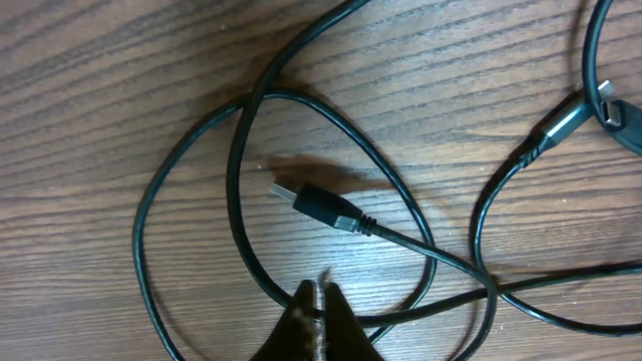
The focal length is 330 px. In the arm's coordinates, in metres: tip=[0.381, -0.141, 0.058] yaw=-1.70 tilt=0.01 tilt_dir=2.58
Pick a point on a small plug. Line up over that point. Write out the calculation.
Small plug: pixel (322, 205)
Spot straight below the gripper: (320, 212)
Gap right in the image ~ 0.001 m
Gap up in the image ~ 0.003 m
Image right, in the arm's axes = (cos(yaw), sin(yaw)) = (cos(-1.70), sin(-1.70)) = (-0.129, -0.992)
Image up, in the arm's axes = (-sin(yaw), cos(yaw)) = (0.992, -0.129)
Move = gap right * image right + gap up * image up = 0.001 * (-0.129, -0.992) + 0.003 * (0.992, -0.129) = (0.003, -0.001) m
Goal = tip + move = (0.381, -0.141) + (0.003, -0.001) = (0.384, -0.142) m
Distance to move = sqrt(0.003**2 + (-0.001)**2) = 0.003 m
Lined up already (within 0.02 m)? 0.003 < 0.02, so yes
